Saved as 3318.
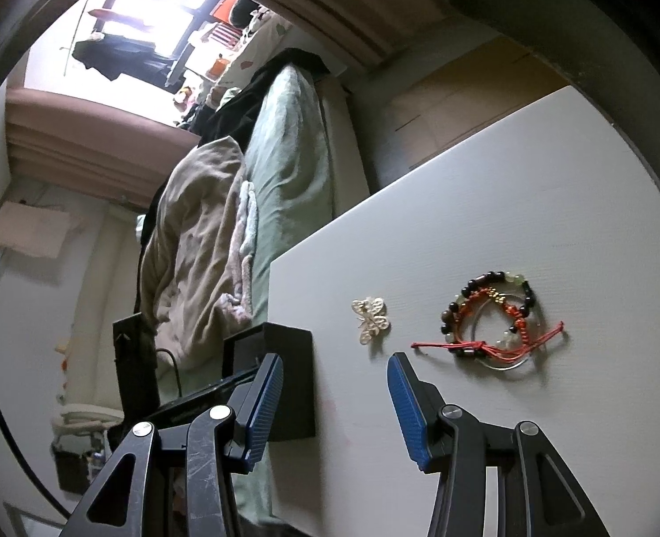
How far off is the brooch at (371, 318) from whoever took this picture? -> Depth: 0.227 meters.
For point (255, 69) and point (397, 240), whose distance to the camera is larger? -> Looks like point (255, 69).
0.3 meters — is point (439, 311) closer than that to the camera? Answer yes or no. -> yes
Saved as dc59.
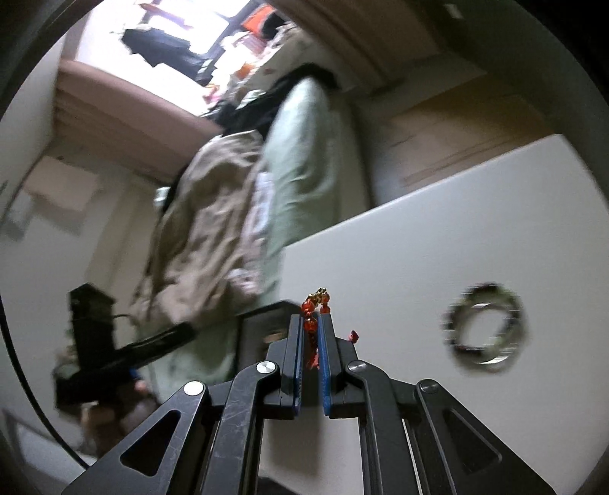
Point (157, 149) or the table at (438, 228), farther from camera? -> That's point (157, 149).
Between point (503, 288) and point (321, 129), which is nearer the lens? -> Point (503, 288), I think.
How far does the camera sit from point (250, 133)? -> It's roughly 0.645 meters from the lens.
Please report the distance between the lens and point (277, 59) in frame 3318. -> It's roughly 0.882 meters from the lens.
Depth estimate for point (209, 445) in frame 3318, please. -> Its depth is about 0.057 meters.
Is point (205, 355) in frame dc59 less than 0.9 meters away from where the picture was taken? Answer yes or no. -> yes
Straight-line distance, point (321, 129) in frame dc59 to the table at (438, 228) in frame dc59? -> I get 0.666 meters.
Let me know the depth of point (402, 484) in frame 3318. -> It's roughly 0.152 meters from the lens.
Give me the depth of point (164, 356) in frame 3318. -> Its depth is about 0.627 meters.
